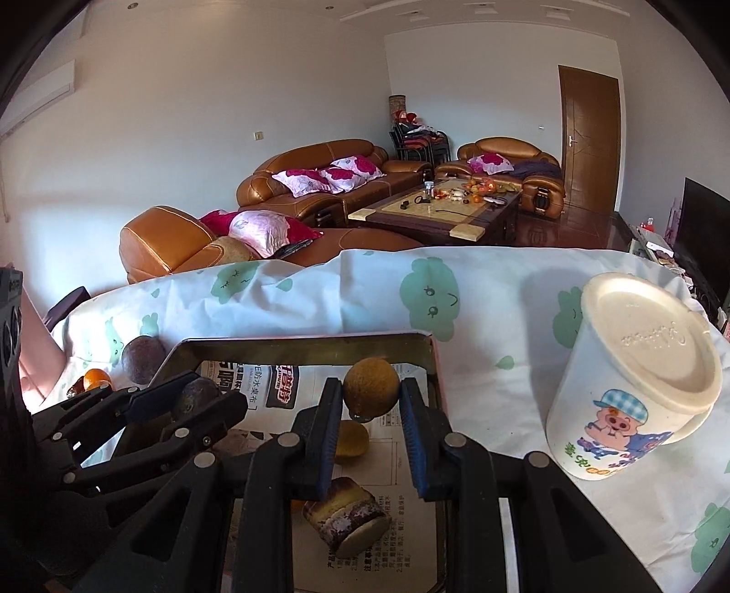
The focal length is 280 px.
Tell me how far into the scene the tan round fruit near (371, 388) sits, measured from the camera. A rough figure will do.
0.11 m
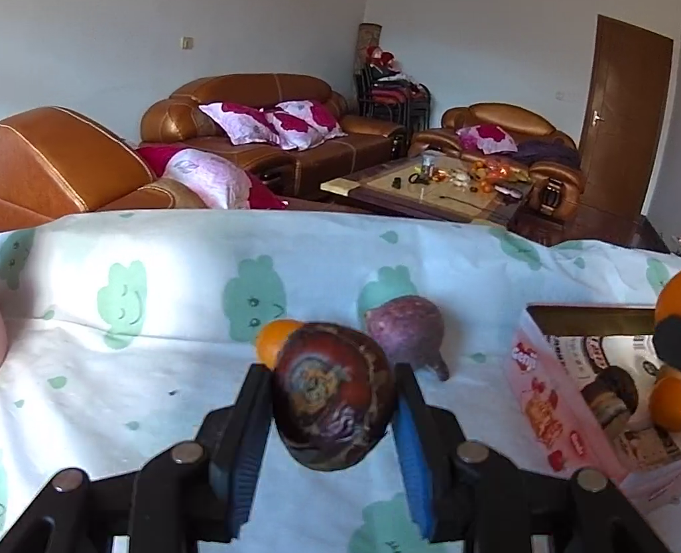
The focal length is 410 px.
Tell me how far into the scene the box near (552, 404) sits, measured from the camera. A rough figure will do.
0.20 m
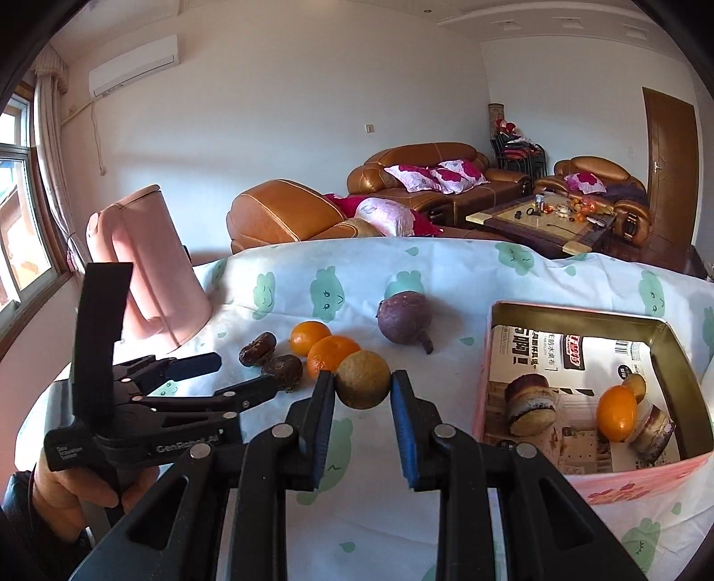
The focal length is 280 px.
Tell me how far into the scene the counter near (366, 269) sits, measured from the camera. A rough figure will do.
0.29 m
